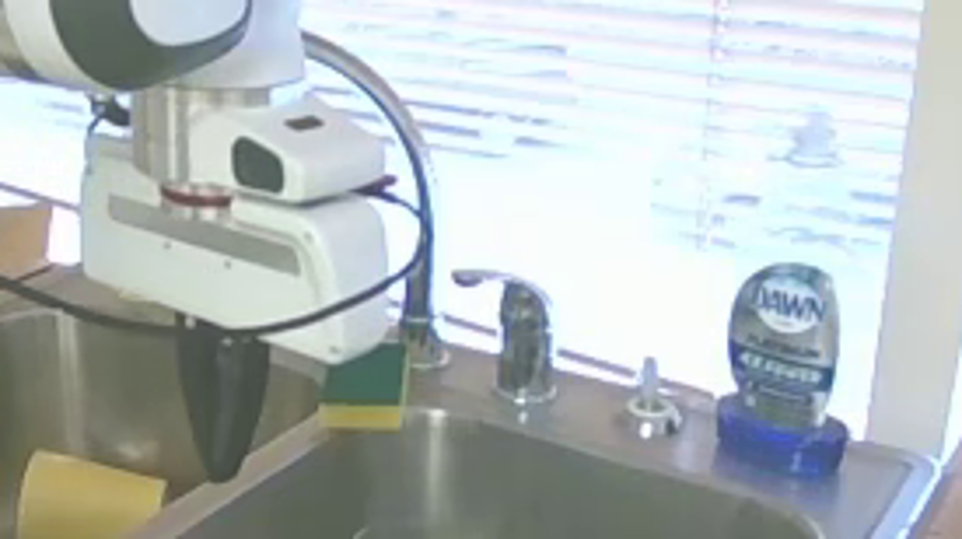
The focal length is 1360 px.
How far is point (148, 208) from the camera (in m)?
0.720
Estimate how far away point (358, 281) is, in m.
0.647
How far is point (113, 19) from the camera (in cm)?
54.7
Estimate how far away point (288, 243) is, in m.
0.656
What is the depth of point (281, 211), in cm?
63.7
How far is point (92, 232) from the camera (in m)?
0.754
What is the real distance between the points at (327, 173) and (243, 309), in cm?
9.6
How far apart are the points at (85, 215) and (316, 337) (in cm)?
17.8
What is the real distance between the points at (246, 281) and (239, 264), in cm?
0.9
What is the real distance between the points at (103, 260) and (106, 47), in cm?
21.7
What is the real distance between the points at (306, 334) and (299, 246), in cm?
4.3
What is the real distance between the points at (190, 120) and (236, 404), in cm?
16.0
